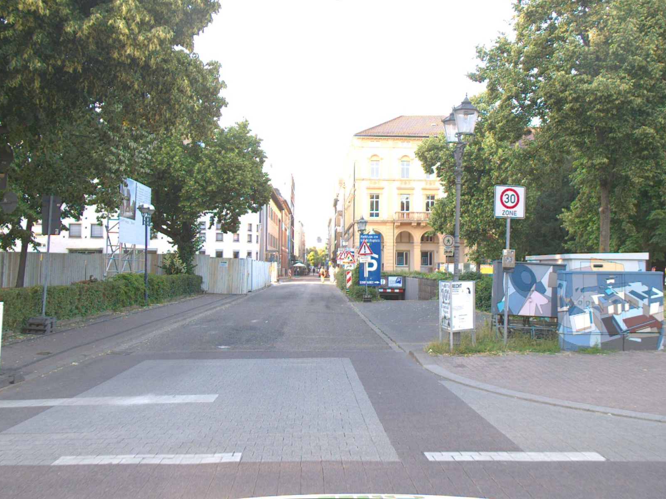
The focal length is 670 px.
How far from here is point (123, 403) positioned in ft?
26.2

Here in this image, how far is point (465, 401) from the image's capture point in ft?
26.5

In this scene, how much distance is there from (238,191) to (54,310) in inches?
685

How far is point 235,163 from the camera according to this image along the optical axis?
3417 centimetres

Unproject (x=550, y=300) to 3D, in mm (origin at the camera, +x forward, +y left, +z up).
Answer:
(13277, -4303, -965)

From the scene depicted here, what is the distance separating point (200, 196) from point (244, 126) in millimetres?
5189

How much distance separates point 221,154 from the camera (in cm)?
3667

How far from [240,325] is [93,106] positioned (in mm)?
8486

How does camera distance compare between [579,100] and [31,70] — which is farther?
[579,100]

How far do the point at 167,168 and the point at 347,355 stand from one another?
2280cm

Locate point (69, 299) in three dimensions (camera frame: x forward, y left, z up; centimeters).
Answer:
(1815, 709, -128)

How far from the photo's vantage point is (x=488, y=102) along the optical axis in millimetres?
29819

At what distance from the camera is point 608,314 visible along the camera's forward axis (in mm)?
12283

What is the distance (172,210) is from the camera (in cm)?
3584

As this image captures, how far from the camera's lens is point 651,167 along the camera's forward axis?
2297 centimetres

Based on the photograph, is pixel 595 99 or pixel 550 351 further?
pixel 595 99

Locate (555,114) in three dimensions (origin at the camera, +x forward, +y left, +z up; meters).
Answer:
(23.62, -7.83, 4.55)

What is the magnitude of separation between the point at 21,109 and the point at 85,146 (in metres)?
10.2

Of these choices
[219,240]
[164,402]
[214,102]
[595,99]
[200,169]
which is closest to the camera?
[164,402]

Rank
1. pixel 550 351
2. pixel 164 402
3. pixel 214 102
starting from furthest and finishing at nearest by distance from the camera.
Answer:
pixel 214 102
pixel 550 351
pixel 164 402

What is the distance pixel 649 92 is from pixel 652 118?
117 inches

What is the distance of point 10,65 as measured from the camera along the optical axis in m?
10.3

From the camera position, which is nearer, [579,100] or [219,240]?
[579,100]
